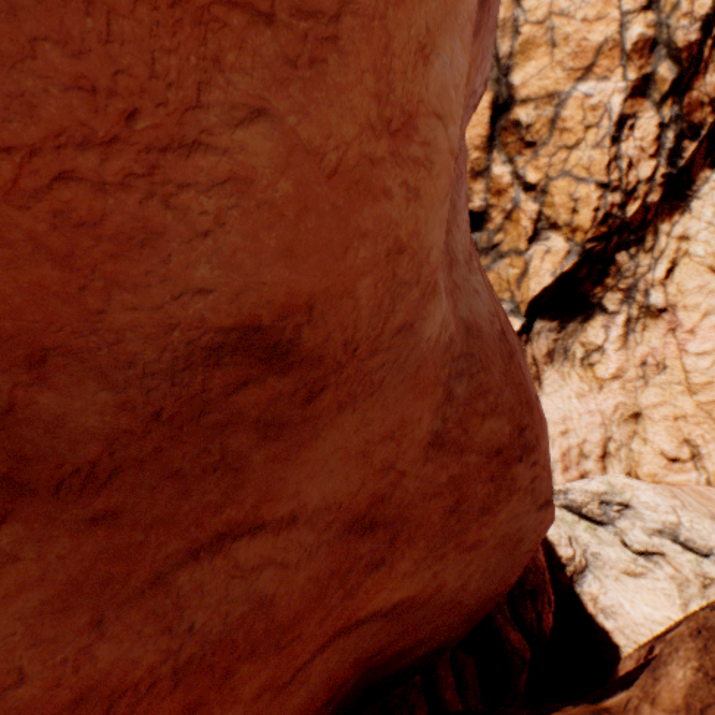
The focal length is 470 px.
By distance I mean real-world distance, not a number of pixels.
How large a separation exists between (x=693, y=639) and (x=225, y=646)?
393 centimetres

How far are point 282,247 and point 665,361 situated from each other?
870 inches

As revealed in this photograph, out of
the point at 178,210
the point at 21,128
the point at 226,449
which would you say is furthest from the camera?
the point at 226,449

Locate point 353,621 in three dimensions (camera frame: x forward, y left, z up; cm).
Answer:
(307, 4, -170)

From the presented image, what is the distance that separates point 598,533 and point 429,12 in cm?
1853

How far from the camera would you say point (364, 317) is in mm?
2023

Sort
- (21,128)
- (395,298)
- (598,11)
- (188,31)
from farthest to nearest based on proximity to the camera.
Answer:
(598,11), (395,298), (188,31), (21,128)

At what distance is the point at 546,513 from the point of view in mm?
4737

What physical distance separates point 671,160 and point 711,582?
14.7 metres

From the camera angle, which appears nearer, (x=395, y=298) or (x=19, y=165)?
(x=19, y=165)

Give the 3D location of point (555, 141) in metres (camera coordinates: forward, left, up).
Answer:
(17.91, -7.44, 8.17)

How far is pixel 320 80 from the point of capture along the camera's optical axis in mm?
1346

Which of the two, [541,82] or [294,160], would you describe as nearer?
[294,160]

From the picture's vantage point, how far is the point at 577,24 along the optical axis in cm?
1673

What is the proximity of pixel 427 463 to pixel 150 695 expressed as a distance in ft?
6.28

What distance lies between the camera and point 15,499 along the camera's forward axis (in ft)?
4.23

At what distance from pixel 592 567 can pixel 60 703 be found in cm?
1831

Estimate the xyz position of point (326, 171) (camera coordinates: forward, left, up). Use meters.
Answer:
(1.50, 0.10, 0.60)

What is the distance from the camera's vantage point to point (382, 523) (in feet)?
9.43

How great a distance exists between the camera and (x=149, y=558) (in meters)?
1.64

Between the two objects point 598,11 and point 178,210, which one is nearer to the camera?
point 178,210

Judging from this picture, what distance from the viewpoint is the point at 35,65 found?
0.95 meters

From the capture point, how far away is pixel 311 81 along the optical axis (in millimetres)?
1331
